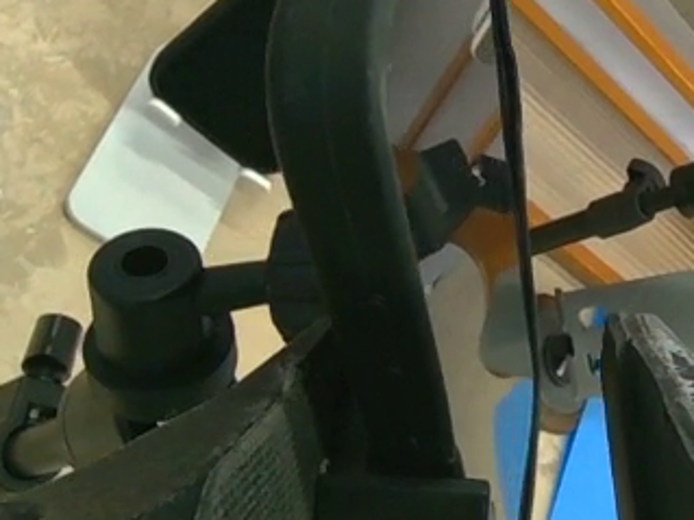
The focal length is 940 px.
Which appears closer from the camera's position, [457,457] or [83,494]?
[83,494]

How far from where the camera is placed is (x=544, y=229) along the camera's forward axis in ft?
1.694

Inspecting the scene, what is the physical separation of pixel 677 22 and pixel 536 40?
0.544 ft

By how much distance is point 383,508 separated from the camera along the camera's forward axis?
0.385ft

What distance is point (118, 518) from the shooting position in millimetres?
78

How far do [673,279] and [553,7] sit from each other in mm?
265

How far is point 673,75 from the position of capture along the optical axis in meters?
0.520

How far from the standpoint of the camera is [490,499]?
0.117m

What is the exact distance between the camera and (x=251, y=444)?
9.9 cm

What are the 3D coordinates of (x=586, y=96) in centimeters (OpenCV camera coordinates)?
(19.3, -13.1, 72.9)

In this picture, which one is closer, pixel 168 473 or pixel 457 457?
pixel 168 473

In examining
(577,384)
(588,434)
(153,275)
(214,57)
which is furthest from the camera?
(588,434)

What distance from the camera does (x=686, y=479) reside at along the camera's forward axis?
9.4 centimetres

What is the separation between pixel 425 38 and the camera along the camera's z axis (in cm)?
10.5

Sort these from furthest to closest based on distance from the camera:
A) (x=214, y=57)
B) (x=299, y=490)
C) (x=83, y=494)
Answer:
(x=214, y=57), (x=299, y=490), (x=83, y=494)

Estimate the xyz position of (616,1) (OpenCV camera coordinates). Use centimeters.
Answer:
(14.8, -14.2, 48.9)

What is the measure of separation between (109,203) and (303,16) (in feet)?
1.207

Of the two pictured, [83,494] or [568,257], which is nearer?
[83,494]

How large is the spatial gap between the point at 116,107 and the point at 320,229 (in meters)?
0.390

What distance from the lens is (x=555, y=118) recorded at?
700 millimetres

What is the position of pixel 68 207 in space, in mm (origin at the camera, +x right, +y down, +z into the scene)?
(-116, -24, 434)

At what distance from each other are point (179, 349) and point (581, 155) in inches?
22.87

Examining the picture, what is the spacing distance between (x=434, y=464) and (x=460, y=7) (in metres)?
0.059
